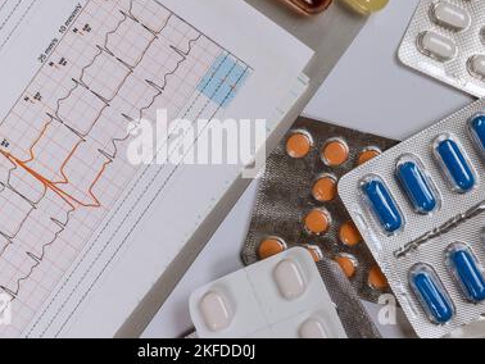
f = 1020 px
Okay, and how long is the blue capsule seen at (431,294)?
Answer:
Looks like 2.0 centimetres.
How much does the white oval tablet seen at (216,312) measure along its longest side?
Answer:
I'd put the white oval tablet seen at (216,312) at 1.3 centimetres.
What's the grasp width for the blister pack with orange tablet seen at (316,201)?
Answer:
Approximately 5.0 centimetres.
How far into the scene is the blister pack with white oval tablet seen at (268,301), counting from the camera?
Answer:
Roughly 32.1 centimetres from the viewpoint.
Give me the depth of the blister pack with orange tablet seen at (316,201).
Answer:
Depth: 33.1 centimetres.
